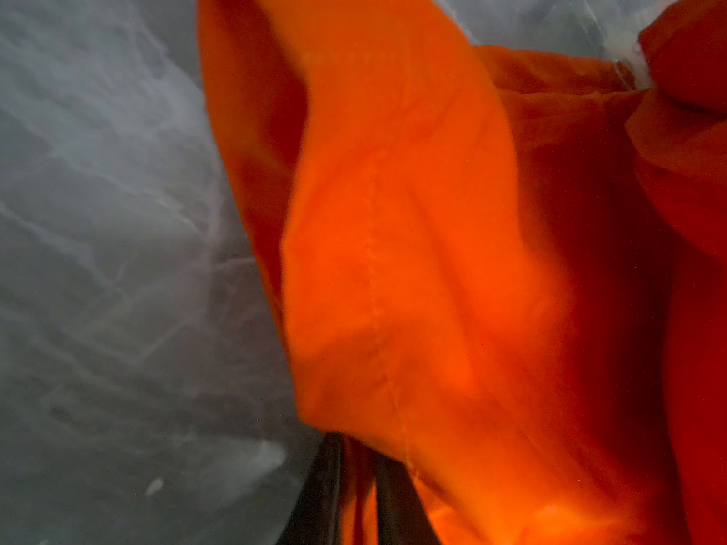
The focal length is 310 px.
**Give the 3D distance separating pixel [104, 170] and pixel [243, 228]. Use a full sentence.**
A straight line from pixel [104, 170] to pixel [243, 228] would be 0.033 m long.

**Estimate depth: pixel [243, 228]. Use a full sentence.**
The distance between the lens and pixel [243, 228] is 0.085 m.

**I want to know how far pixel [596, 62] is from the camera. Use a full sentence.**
Pixel [596, 62] sits 0.165 m from the camera.

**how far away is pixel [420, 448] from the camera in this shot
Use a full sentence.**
Pixel [420, 448] is at a depth of 0.081 m.

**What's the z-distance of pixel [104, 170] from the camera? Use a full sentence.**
From the lens, pixel [104, 170] is about 0.071 m away.

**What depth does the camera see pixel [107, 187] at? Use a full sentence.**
The distance from the camera to pixel [107, 187] is 0.072 m.

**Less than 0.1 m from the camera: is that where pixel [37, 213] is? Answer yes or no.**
yes

